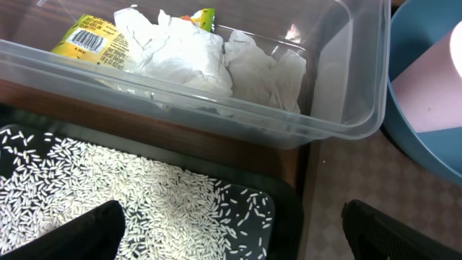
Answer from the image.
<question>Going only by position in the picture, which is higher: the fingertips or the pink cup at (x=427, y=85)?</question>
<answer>The pink cup at (x=427, y=85)</answer>
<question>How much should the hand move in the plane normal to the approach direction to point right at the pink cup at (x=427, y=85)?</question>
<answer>Right 150 mm, then up 25 mm</answer>
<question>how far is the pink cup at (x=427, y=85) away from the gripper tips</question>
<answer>Around 184 mm</answer>
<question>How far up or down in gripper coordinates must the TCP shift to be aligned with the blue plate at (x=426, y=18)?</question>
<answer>Up 70 mm</answer>
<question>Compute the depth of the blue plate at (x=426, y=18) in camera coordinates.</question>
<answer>Around 243 mm</answer>
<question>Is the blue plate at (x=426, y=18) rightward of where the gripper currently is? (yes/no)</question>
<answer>Yes</answer>
